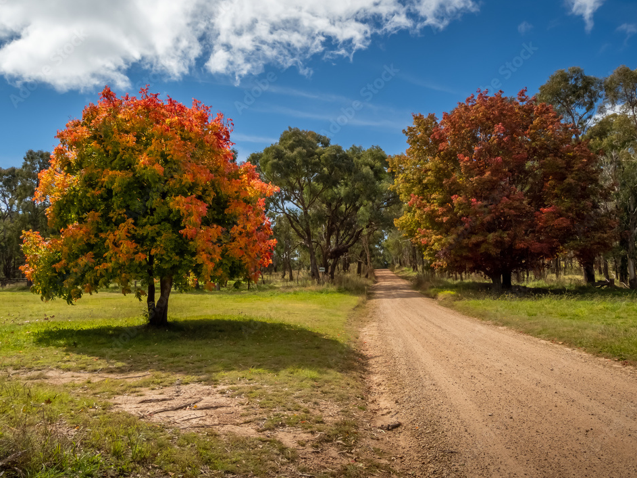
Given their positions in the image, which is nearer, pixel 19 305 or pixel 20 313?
pixel 20 313

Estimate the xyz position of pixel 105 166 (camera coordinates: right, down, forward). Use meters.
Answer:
(-6.80, -2.31, 11.70)

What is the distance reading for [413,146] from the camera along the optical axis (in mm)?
28565

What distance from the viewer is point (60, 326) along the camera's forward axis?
13317mm

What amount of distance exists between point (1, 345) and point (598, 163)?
3621cm

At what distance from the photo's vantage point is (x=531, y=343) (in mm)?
10884

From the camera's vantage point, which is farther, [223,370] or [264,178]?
[264,178]

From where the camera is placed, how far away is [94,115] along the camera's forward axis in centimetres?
1211

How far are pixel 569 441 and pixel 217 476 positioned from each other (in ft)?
14.8

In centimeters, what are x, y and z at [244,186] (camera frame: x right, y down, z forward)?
(-262, -183, 1295)

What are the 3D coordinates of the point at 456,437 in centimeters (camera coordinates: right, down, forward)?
(199, 284, 534)

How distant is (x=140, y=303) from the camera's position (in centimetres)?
2314

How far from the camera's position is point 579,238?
22376 mm

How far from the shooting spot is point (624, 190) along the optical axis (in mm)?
25391

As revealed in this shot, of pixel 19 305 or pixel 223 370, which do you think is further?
pixel 19 305

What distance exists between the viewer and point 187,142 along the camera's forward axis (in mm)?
12133

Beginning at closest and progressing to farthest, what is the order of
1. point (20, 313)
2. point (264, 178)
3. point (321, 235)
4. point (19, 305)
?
point (20, 313)
point (19, 305)
point (264, 178)
point (321, 235)

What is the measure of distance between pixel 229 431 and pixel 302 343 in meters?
6.45

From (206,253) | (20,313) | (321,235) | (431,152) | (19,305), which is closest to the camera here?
(206,253)

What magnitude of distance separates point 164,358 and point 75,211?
6.04 meters

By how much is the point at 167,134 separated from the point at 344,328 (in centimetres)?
969

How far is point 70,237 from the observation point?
11.1 meters

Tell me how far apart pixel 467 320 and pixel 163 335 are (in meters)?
11.9
